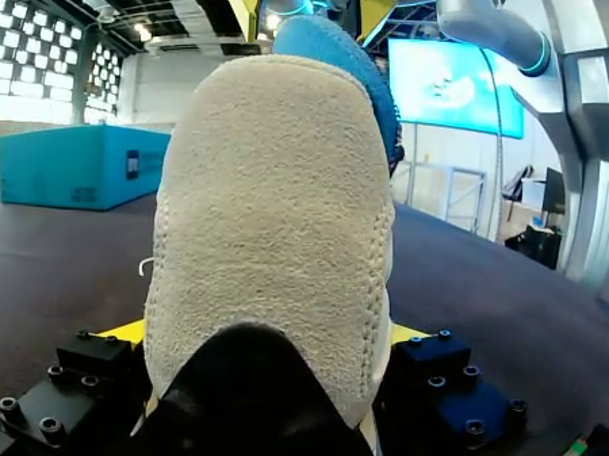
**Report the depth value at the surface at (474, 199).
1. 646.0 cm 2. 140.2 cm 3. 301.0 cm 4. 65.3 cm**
3. 301.0 cm

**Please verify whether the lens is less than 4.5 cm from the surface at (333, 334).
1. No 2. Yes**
1. No

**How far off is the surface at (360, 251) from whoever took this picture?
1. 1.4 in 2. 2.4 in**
2. 2.4 in

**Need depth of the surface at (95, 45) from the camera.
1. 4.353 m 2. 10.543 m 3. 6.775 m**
1. 4.353 m

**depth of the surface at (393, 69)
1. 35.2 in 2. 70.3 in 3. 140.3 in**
2. 70.3 in

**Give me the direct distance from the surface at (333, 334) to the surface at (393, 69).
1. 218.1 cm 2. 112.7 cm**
1. 218.1 cm

